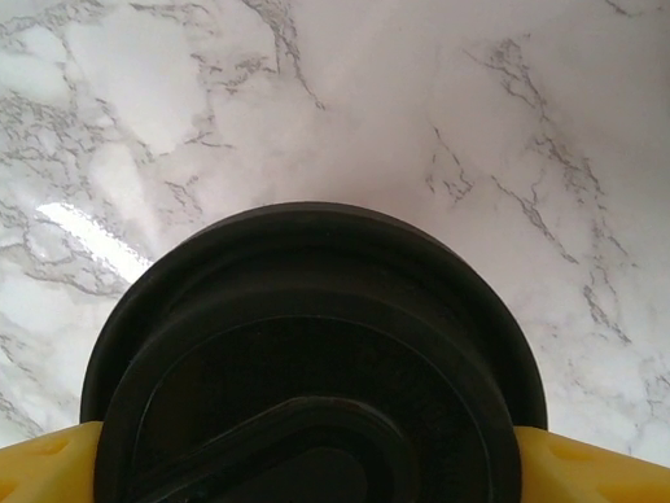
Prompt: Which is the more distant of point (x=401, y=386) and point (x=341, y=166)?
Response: point (x=341, y=166)

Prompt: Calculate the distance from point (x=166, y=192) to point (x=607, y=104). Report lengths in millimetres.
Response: 166 mm

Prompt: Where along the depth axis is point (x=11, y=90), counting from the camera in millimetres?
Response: 189 mm

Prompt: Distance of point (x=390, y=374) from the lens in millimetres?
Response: 81 mm

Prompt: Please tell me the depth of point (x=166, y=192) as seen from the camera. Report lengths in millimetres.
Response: 196 mm

